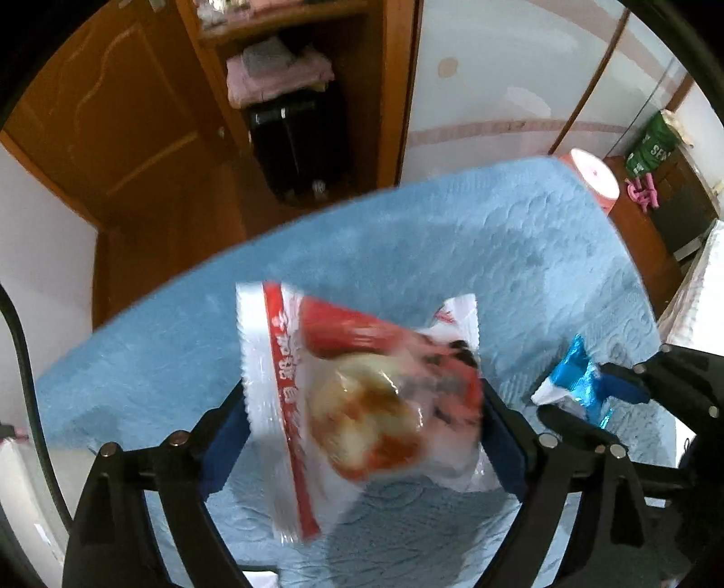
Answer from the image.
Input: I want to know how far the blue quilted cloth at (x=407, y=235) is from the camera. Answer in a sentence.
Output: Looking through the camera, the blue quilted cloth at (x=407, y=235) is about 5.7 inches away.
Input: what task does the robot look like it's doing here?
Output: picking up or moving wrapped snacks
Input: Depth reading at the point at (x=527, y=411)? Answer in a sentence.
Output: The z-distance from the camera to the point at (x=527, y=411) is 4.7 inches.
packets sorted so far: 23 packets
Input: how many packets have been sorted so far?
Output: 23 packets have been sorted so far.
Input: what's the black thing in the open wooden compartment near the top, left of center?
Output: a black case, maybe a suitcase
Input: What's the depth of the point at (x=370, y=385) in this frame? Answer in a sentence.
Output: Measured from the camera, the point at (x=370, y=385) is 3.2 inches away.
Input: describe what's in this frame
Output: Black gripper jaws hold a red and white plastic packet over a blue quilted surface, with a shiny blue wrapper held at the right and wooden furniture in the background.
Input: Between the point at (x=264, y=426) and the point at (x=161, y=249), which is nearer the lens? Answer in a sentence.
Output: Between the point at (x=161, y=249) and the point at (x=264, y=426), the one more in the foreground is the point at (x=264, y=426).
